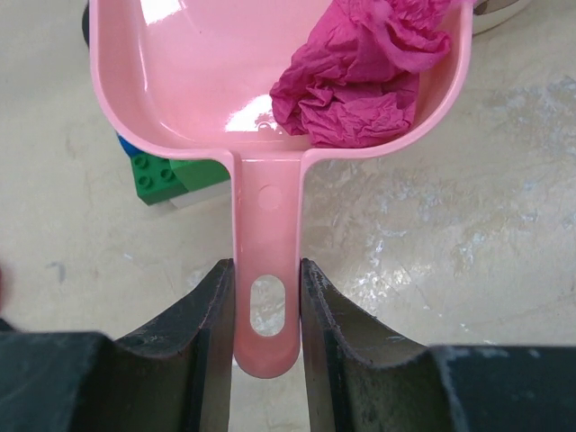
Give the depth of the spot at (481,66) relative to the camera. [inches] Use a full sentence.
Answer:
From where the picture was taken, the spot at (481,66) is about 12.7 inches away.
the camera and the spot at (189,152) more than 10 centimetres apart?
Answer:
Yes
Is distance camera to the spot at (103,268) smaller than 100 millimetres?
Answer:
No
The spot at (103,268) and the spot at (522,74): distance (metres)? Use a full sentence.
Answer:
A straight line from the spot at (103,268) to the spot at (522,74) would be 0.361 metres long.
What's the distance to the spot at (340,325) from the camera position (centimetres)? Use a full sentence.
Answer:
The camera sees the spot at (340,325) at a depth of 8.7 centimetres.
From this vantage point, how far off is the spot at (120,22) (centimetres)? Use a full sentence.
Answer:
The range from the camera to the spot at (120,22) is 15.4 centimetres.
